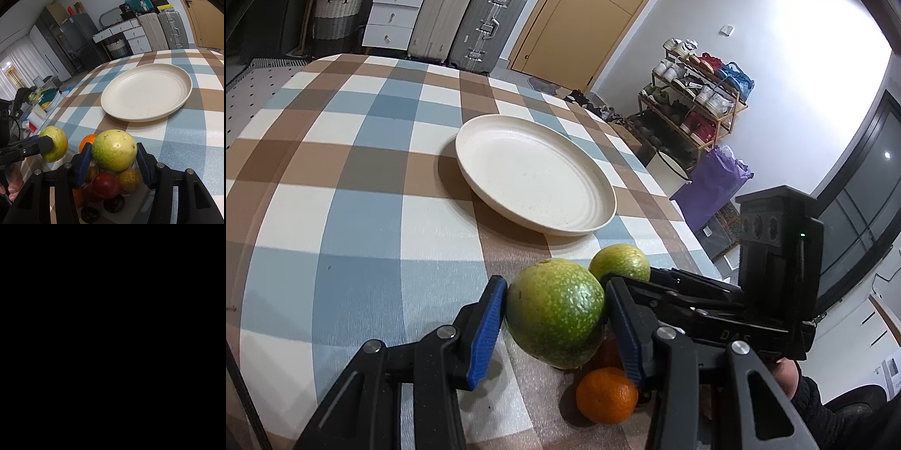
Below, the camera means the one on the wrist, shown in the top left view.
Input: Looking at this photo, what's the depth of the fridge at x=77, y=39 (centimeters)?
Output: Maybe 203.8cm.
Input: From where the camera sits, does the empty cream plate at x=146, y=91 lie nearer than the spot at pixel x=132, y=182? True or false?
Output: false
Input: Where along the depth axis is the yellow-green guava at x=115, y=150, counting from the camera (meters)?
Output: Maybe 0.091m.
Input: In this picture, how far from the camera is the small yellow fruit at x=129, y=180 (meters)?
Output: Around 0.107m.
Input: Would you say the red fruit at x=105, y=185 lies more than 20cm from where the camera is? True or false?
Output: false
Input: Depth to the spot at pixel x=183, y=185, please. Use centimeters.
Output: About 4.9cm from the camera.
